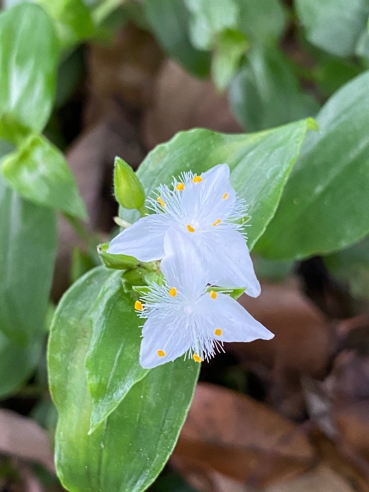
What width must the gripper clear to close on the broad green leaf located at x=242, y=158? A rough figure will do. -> 14 mm
